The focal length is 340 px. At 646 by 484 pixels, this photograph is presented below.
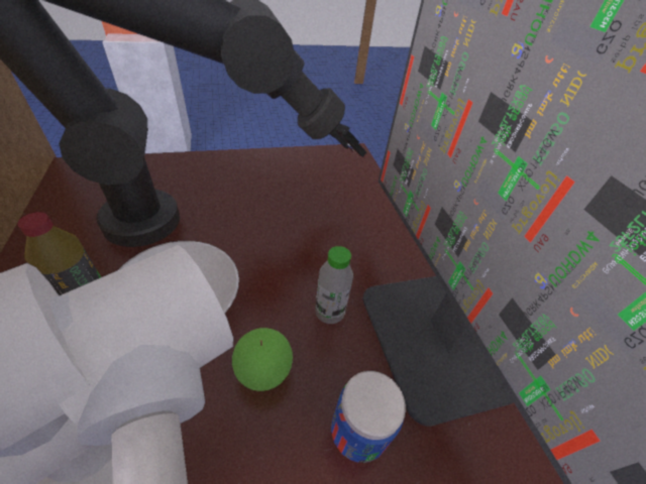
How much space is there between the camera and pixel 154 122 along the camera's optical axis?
2.00m

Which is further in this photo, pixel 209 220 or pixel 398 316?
pixel 209 220

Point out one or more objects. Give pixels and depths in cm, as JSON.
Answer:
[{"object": "bottle", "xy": [57, 254], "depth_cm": 42.3}, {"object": "monitor", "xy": [525, 225], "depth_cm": 32.2}, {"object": "jar", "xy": [367, 416], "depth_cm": 34.0}]

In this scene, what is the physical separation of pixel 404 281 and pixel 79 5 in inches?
22.62

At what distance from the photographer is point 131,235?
1.893 ft

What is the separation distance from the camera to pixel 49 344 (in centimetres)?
19.4

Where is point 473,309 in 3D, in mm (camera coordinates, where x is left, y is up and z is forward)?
(-182, -81, 410)

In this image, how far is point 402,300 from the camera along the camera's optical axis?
1.817ft

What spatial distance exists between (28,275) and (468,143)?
0.41 meters

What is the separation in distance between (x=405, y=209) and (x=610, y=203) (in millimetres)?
311

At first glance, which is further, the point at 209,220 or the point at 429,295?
the point at 209,220

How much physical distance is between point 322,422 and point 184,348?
9.89 inches

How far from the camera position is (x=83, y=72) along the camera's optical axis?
44.1 centimetres

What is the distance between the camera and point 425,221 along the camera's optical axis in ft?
1.62

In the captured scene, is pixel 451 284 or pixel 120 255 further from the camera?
pixel 120 255

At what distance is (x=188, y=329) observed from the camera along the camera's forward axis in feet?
0.81

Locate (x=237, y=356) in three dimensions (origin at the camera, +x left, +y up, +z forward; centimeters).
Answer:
(10.4, -14.0, 41.4)

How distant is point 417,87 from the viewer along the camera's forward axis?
471 millimetres
